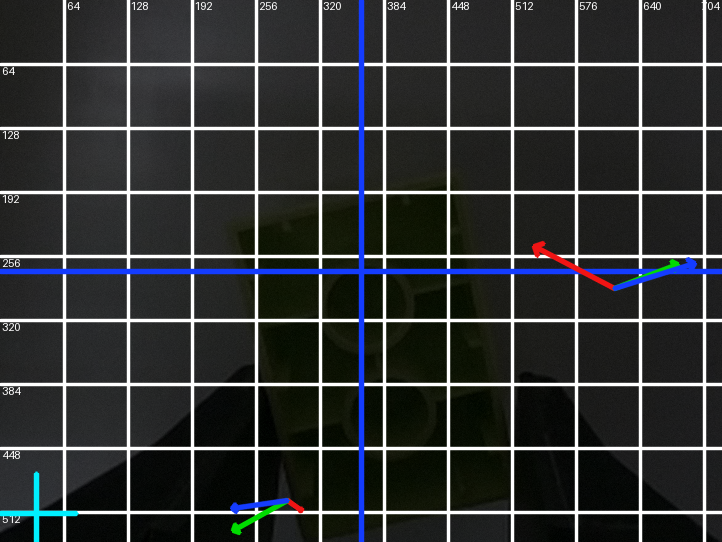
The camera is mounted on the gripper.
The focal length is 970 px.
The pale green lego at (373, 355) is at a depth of 13.5 cm.
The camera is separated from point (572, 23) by 14.5 cm.
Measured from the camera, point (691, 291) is 15.5 cm away.
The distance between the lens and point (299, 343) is 13.6 cm.
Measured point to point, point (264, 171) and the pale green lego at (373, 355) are 3.4 cm apart.
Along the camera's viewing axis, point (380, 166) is 14.9 cm out.
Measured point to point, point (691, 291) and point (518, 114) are 4.1 cm apart.
